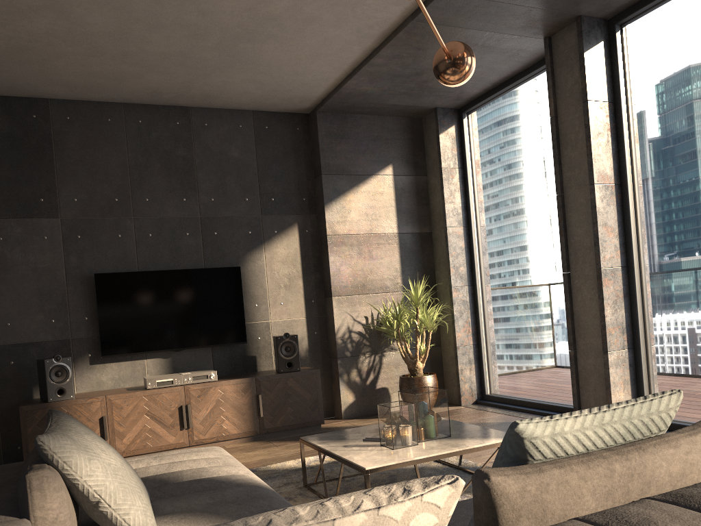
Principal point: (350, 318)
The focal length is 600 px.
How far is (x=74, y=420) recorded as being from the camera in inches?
83.4

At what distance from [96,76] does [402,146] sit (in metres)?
2.95

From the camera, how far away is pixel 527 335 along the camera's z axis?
5538 mm

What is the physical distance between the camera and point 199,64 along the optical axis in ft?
15.4

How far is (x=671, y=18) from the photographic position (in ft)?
13.1

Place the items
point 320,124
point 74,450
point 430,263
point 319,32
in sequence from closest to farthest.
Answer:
point 74,450 < point 319,32 < point 320,124 < point 430,263

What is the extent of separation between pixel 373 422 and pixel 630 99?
3.35 m

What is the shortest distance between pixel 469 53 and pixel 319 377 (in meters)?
3.40

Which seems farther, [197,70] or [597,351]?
[197,70]

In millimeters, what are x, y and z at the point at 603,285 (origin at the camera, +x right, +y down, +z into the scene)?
(1808, -237, 4322)

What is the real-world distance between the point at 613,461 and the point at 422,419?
1899 mm

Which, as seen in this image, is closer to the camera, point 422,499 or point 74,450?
point 422,499

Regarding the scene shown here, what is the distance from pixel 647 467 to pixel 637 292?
3.35m

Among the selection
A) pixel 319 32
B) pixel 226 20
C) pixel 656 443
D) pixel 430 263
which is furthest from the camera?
pixel 430 263

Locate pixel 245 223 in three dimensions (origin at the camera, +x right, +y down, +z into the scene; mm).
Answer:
(-1002, -903, 5762)

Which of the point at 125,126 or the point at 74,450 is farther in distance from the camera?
the point at 125,126

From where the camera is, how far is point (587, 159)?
14.4 feet

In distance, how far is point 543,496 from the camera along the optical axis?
1.27m

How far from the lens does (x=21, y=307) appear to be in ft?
16.4

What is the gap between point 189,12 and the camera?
390 centimetres

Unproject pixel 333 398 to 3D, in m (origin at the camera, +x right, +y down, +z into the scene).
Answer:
(-0.17, 0.81, 6.08)

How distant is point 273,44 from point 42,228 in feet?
8.03

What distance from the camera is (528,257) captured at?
5433 mm
